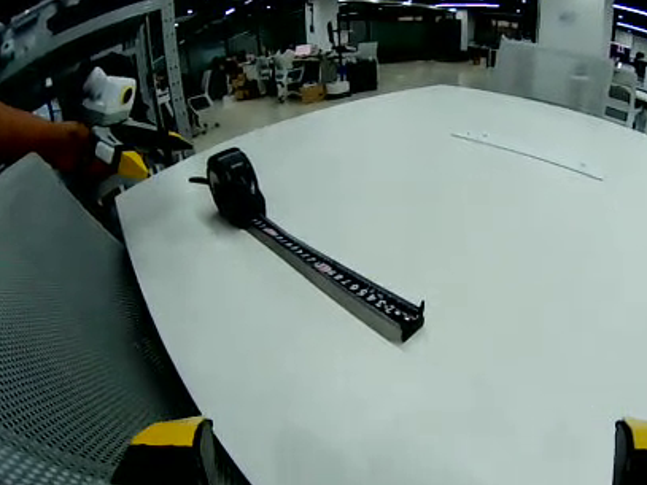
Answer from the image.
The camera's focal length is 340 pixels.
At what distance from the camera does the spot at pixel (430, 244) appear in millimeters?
322
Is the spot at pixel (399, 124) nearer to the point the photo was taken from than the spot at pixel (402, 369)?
nope
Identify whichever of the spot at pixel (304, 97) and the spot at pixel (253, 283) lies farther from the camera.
spot at pixel (304, 97)
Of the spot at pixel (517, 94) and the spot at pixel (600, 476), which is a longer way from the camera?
spot at pixel (517, 94)
